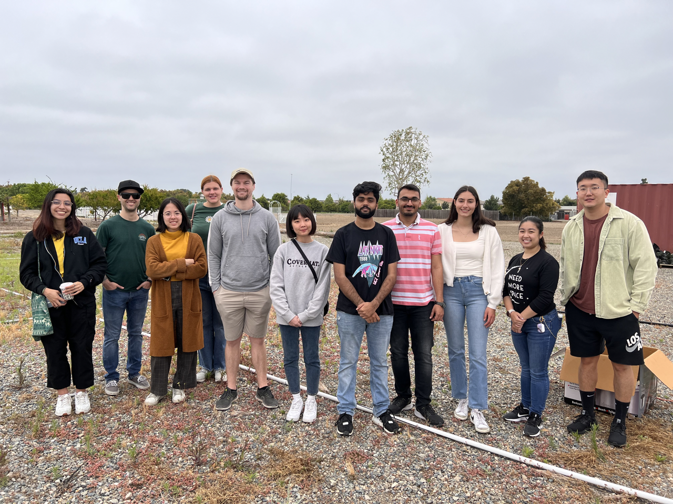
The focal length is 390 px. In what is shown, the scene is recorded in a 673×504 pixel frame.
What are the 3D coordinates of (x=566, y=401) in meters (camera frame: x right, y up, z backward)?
(2.43, -1.58, -4.12)

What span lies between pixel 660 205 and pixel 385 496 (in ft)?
59.4

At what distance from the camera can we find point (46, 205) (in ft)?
11.9

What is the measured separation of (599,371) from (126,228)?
5.02 meters

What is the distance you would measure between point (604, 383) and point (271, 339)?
14.4 feet

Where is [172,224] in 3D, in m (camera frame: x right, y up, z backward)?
(-1.63, 0.27, -3.88)

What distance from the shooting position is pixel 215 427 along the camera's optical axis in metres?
3.57

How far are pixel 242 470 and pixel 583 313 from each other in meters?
3.17

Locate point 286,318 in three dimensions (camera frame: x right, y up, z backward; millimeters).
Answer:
(-445, -600, -3494)

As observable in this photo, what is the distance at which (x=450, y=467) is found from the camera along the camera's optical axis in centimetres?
302

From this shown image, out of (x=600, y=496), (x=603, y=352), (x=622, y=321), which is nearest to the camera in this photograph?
(x=600, y=496)

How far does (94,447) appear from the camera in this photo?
3.26 m

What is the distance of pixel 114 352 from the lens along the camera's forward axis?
13.8ft

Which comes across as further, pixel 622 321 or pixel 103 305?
pixel 103 305

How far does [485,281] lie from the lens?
137 inches

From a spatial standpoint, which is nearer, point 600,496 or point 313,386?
point 600,496

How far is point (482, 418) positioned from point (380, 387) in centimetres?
98

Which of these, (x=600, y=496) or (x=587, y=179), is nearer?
(x=600, y=496)

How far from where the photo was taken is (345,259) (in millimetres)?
3408

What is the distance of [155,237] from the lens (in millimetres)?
3842

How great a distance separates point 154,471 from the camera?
2.94 metres

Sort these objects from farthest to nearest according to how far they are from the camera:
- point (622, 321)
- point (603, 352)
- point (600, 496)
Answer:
point (603, 352) → point (622, 321) → point (600, 496)

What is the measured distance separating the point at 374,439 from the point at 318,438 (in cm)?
49
